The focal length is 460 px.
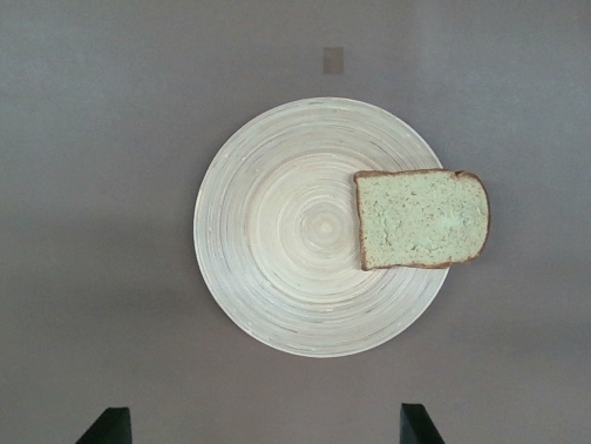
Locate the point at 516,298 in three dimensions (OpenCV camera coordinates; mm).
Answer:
(279, 97, 566)

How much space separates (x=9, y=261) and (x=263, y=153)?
1.170 feet

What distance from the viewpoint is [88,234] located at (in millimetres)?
570

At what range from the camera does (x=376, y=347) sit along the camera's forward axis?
1.920ft

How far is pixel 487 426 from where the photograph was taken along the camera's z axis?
1.941ft

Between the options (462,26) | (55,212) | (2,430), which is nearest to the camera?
(462,26)

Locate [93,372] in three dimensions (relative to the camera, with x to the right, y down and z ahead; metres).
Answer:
(-0.271, 0.202, 0.597)

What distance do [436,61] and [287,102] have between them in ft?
0.584

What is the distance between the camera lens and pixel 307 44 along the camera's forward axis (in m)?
0.532

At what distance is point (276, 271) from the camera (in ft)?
1.829

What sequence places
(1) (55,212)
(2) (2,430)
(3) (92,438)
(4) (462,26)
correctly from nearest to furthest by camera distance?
(3) (92,438), (4) (462,26), (1) (55,212), (2) (2,430)

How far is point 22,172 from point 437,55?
1.696 feet

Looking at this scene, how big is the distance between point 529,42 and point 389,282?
31.7cm

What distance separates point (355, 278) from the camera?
0.557m

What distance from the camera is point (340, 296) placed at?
557 millimetres

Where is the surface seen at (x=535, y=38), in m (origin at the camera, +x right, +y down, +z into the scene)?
(0.272, -0.208, 0.521)

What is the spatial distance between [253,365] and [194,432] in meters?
0.130

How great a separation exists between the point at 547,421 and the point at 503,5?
20.56 inches

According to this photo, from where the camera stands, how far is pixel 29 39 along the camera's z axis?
537 millimetres

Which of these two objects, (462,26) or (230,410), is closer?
(462,26)

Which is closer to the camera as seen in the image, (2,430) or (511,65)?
(511,65)

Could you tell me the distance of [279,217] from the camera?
0.553m

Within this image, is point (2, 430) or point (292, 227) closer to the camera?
point (292, 227)
